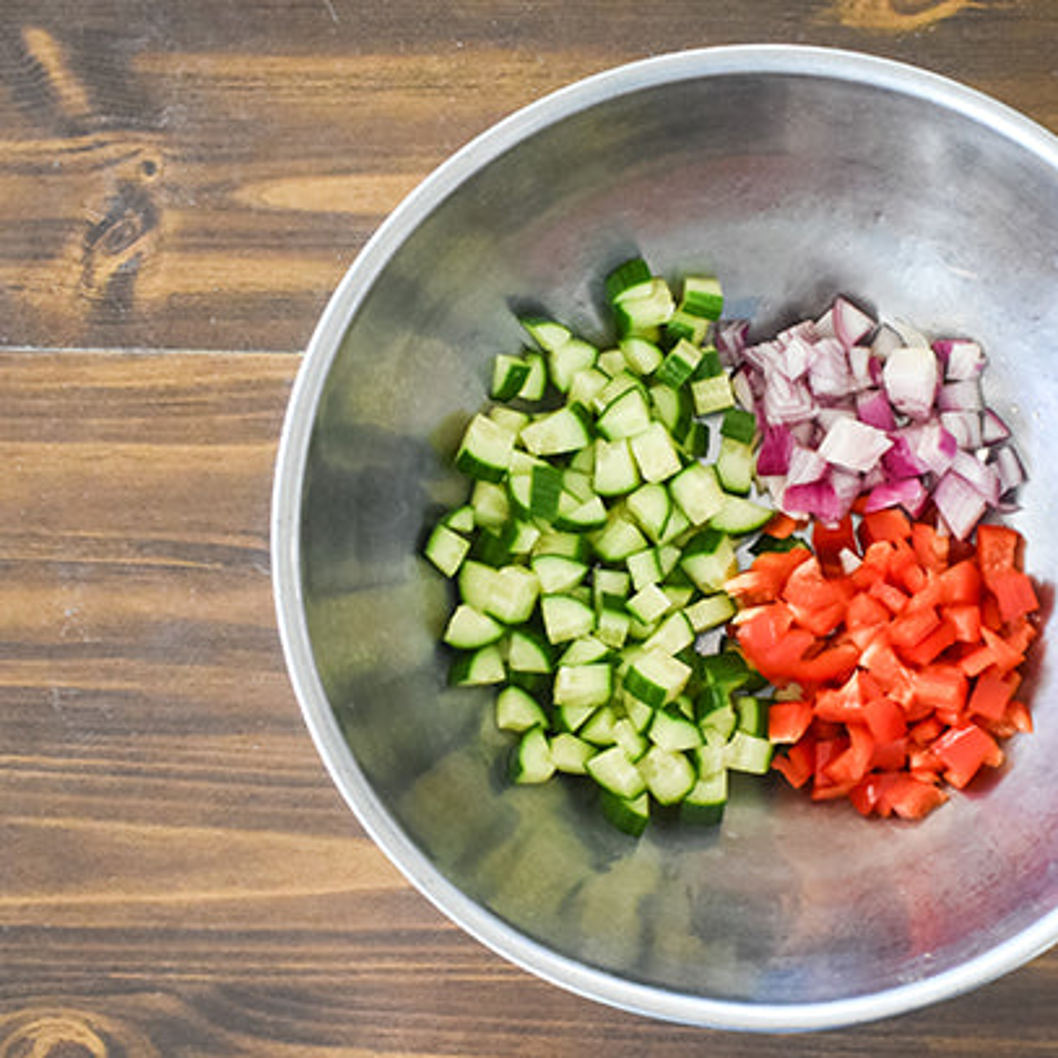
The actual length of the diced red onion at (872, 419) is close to 0.104 m.
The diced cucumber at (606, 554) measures 0.104 m across.
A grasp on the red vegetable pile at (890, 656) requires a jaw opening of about 0.091 m.
